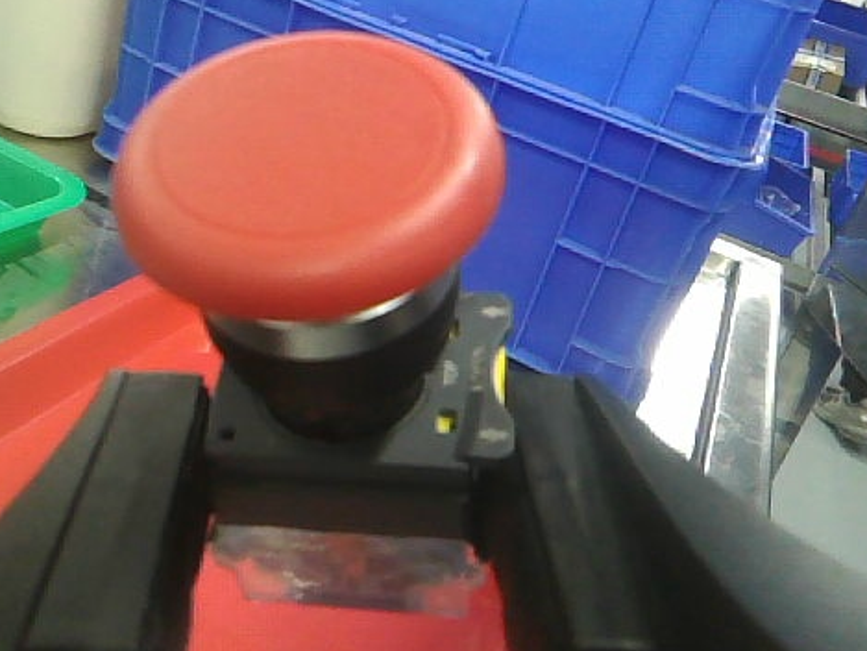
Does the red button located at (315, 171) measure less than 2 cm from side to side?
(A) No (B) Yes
(A) No

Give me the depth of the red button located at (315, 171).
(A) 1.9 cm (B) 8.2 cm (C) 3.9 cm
(B) 8.2 cm

